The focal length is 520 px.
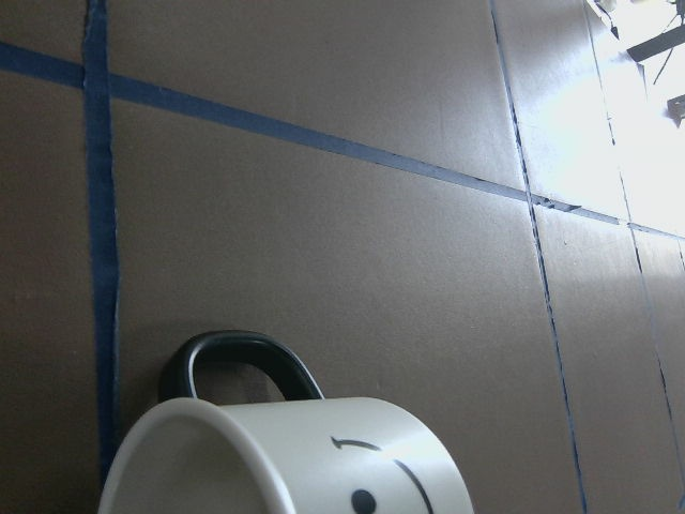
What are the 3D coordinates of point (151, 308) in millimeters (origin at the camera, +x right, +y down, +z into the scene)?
(-91, 20, 200)

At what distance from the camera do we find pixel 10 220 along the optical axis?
17.7 centimetres

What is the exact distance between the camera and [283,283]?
24.5 centimetres

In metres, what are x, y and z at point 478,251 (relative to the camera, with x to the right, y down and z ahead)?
(0.065, -0.004, 0.378)

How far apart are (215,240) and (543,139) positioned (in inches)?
15.10

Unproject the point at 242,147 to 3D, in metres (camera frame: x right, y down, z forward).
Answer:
(-0.069, -0.052, 0.246)

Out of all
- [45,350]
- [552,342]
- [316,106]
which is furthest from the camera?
[552,342]

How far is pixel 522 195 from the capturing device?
0.453 meters

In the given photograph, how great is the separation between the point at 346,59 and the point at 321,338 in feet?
0.559

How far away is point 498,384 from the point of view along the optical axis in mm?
361

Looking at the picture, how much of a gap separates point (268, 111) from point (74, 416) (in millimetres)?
160

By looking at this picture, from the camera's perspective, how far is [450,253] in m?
0.350

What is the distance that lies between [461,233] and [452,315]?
0.202 feet

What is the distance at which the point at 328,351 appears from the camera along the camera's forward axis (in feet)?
0.837

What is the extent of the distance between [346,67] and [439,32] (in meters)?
0.125

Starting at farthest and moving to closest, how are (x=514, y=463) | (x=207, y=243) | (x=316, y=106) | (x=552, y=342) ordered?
(x=552, y=342) → (x=514, y=463) → (x=316, y=106) → (x=207, y=243)

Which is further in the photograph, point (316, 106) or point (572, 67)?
point (572, 67)

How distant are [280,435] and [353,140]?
19.8 centimetres

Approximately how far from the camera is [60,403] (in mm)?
172

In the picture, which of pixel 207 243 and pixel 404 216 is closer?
pixel 207 243

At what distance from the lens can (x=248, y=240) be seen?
23.7cm

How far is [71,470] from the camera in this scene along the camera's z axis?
0.170m

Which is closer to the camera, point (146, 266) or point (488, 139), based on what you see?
point (146, 266)
